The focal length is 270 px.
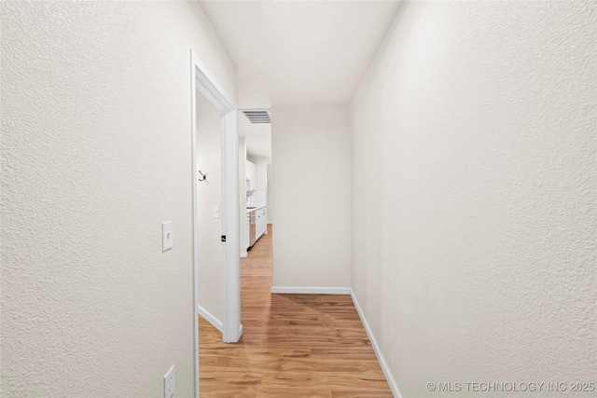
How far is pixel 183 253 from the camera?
142 centimetres

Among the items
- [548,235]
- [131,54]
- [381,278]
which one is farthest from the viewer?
[381,278]

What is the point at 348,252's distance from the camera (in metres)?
3.65

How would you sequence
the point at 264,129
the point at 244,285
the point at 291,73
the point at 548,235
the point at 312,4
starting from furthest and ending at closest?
the point at 264,129 → the point at 244,285 → the point at 291,73 → the point at 312,4 → the point at 548,235

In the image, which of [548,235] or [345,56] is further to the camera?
[345,56]

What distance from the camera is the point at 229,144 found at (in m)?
2.36

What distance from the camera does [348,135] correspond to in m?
3.59

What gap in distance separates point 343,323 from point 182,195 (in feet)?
7.19

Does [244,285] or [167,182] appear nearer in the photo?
[167,182]

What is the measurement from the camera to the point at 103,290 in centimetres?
86

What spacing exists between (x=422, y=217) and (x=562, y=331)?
0.79 metres

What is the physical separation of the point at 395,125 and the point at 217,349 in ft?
7.55

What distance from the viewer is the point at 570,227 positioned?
62 cm

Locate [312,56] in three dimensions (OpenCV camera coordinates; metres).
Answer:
(0.12, -1.15, 2.20)

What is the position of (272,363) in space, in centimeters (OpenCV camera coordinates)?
(-20, 131, 217)

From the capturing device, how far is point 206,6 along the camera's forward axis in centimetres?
159

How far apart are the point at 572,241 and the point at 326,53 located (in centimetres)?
202

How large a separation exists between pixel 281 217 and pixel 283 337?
1554 mm

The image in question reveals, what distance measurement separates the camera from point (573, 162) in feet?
1.99

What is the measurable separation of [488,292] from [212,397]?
1.82m

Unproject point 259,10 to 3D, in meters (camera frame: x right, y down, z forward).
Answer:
(-0.23, -1.12, 1.63)

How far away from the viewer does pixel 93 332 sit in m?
0.82

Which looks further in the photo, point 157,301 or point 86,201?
point 157,301
